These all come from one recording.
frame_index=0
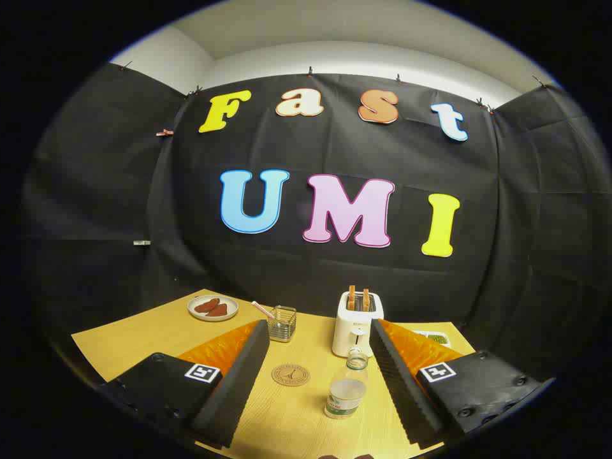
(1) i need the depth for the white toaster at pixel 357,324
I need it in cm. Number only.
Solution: 44.5
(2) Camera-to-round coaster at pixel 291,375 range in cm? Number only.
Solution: 38.2
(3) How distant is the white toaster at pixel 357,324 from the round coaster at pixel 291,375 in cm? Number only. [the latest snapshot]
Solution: 22.3
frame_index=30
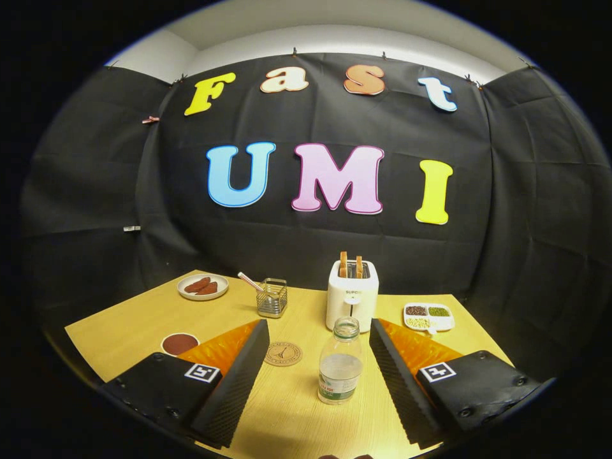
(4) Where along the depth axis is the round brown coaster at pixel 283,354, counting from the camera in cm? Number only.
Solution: 37.8
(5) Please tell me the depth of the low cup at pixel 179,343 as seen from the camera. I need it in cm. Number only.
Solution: 29.4
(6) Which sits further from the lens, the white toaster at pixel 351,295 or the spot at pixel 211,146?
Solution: spot at pixel 211,146
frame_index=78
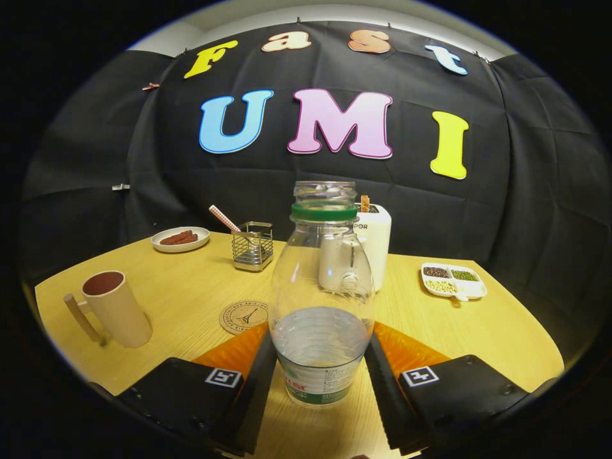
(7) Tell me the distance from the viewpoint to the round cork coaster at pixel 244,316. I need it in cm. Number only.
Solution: 29.2
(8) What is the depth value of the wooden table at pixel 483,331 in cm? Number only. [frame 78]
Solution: 21.0
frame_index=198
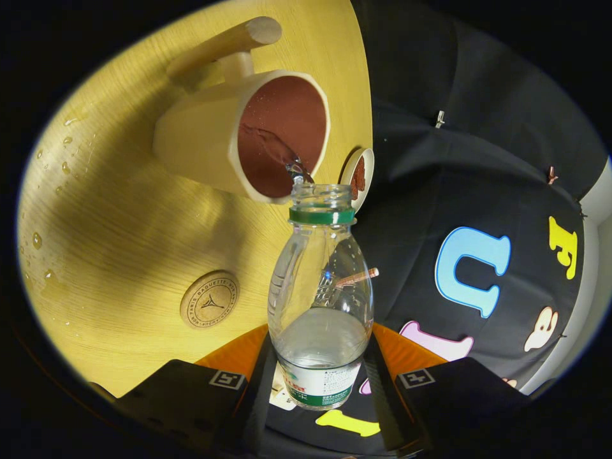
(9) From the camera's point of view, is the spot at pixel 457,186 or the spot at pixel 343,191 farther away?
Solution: spot at pixel 457,186
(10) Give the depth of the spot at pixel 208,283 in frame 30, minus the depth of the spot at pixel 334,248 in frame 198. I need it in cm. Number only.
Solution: 59.8
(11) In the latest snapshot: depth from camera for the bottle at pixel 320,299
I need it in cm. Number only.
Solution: 9.3
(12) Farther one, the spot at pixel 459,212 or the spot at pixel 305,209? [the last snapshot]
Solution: spot at pixel 459,212
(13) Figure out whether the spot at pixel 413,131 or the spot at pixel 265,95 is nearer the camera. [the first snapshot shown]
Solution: spot at pixel 413,131
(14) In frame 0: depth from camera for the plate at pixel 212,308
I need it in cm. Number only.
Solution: 66.7
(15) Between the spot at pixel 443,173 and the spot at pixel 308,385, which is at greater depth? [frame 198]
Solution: spot at pixel 443,173
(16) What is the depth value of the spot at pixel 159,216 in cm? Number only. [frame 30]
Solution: 92.0
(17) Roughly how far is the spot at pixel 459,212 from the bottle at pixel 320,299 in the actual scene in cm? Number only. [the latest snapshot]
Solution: 71.1
